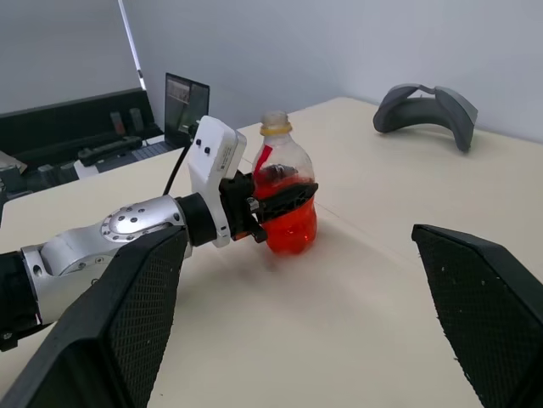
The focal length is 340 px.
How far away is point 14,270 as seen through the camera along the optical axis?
22.6 cm

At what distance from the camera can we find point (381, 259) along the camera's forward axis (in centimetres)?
34.6

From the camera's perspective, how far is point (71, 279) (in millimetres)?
235

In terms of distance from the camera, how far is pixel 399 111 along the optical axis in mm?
578

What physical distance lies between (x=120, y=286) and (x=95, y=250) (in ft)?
0.66

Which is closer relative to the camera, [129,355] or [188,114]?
[129,355]

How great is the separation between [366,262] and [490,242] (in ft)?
0.91

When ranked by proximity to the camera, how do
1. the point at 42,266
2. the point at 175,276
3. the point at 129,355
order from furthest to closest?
1. the point at 42,266
2. the point at 175,276
3. the point at 129,355

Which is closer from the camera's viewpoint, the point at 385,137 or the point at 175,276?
the point at 175,276

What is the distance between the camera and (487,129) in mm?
591

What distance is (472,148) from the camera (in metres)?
0.54

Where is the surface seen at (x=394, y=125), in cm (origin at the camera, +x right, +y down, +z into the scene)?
(22.9, -14.3, 59.8)

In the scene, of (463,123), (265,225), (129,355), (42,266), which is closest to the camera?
(129,355)

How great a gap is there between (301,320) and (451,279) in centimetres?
22.7

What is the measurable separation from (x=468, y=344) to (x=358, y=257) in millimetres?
281

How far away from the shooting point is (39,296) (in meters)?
0.23

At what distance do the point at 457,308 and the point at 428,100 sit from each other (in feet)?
1.83

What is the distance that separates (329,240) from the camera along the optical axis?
37.8cm

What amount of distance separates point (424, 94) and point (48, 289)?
583mm

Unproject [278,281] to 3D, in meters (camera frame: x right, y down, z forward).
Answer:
(0.011, 0.076, 0.331)

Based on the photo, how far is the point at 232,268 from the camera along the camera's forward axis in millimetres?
353

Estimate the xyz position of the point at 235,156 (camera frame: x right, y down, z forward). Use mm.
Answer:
(-26, -39, 274)

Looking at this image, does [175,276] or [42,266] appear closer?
[175,276]
